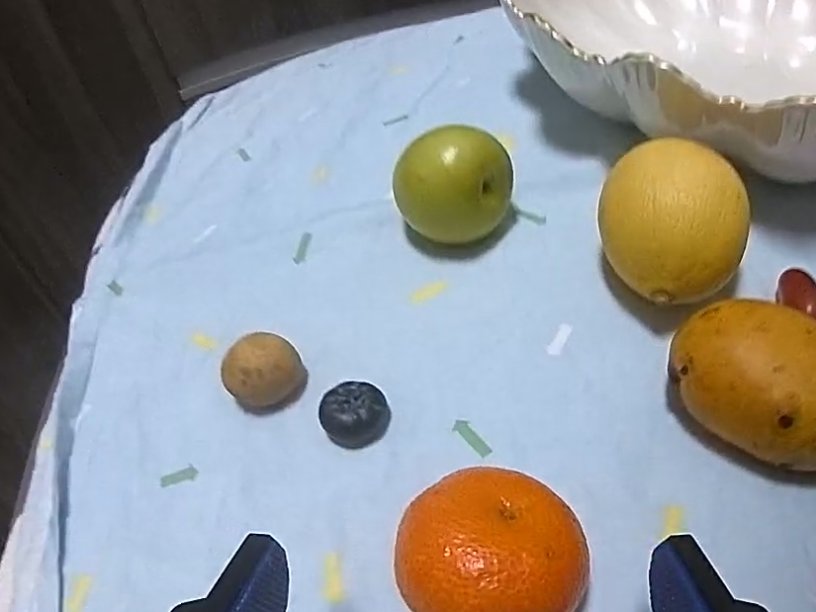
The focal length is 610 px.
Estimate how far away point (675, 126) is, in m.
0.215
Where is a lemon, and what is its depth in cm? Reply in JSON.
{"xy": [674, 205], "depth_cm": 18.1}
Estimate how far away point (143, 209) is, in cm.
29.7
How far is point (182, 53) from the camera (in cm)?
56.5
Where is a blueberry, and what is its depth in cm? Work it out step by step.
Location: (355, 414)
Opposite edges: (324, 428), (385, 398)
Span in pixels = sqrt((385 - 324)**2 + (428 - 398)**2) = 68 px
Actual span ~ 2.2 cm
Depth = focal length * actual span / span in pixels = 610 * 2.2 / 68 = 19.7 cm
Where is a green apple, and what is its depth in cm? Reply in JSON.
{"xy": [454, 174], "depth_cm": 21.7}
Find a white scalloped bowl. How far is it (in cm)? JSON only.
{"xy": [811, 71], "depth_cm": 30.0}
